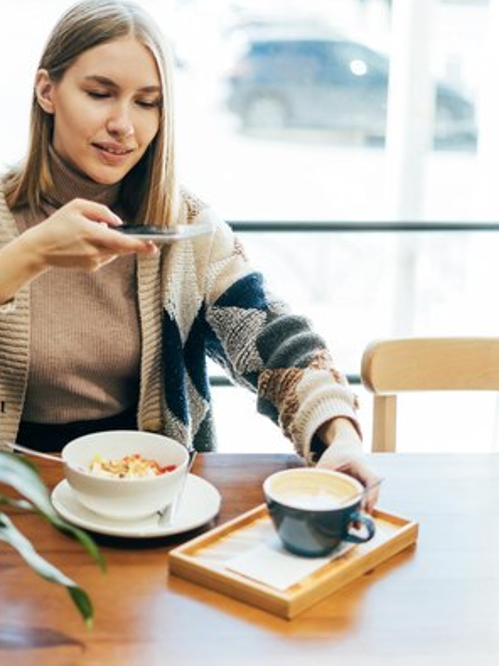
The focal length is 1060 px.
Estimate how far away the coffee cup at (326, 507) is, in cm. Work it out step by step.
Endpoints: (270, 518), (372, 519)
True span: about 10.1 cm
Apparent span = sqrt((372 - 270)^2 + (519 - 518)^2) = 102 px
Distance = focal length * true span / apparent span = 1060 * 10.1 / 102 = 105.0 cm
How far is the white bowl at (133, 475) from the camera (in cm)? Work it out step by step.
Endpoints: (63, 470), (189, 470)
True span: about 13.1 cm
Apparent span = 189 - 63 = 126 px
Distance = focal length * true span / apparent span = 1060 * 13.1 / 126 = 110.2 cm
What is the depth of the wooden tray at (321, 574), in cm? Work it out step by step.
Endpoints: (169, 551), (392, 559)
True span: about 21.8 cm
Apparent span = sqrt((392 - 169)^2 + (559 - 551)^2) = 223 px
Distance = focal length * true span / apparent span = 1060 * 21.8 / 223 = 103.6 cm
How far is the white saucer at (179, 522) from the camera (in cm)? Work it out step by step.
Endpoints: (53, 508), (221, 500)
True span: about 18.1 cm
Apparent span = sqrt((221 - 53)^2 + (508 - 500)^2) = 168 px
Distance = focal length * true span / apparent span = 1060 * 18.1 / 168 = 114.2 cm
